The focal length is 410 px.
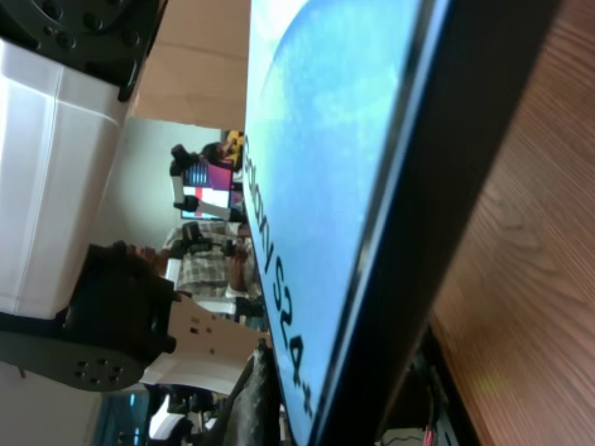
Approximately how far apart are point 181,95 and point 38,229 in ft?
1.99

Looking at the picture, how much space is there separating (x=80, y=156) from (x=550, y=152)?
0.38 metres

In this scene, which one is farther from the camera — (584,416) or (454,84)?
(584,416)

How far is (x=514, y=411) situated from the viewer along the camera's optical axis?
388 mm

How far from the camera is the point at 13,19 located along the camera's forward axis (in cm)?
17.0

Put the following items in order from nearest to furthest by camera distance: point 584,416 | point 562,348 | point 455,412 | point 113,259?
1. point 113,259
2. point 584,416
3. point 562,348
4. point 455,412

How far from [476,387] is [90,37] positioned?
472 mm

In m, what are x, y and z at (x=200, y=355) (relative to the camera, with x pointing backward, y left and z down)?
(-0.321, 0.076, 0.104)

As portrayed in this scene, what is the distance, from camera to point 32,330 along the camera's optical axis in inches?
10.38

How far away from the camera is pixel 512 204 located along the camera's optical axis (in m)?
0.41

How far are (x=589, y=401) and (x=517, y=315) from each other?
0.313ft

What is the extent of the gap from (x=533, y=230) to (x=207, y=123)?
63.2 centimetres

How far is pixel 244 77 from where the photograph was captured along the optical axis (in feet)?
2.54

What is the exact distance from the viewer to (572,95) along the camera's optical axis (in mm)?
349

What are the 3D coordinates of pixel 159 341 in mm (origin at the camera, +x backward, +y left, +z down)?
(-300, 101, 87)

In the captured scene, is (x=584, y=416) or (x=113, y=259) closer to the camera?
(x=113, y=259)

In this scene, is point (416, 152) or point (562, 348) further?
point (562, 348)

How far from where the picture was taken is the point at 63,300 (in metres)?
0.27

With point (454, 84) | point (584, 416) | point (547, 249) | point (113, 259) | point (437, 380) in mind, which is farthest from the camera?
point (437, 380)

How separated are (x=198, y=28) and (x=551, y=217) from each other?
24.68 inches

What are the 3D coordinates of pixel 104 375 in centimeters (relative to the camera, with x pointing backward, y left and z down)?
(-29.6, 14.0, 11.1)

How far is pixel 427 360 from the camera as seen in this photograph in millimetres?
538

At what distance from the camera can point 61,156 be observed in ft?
0.68
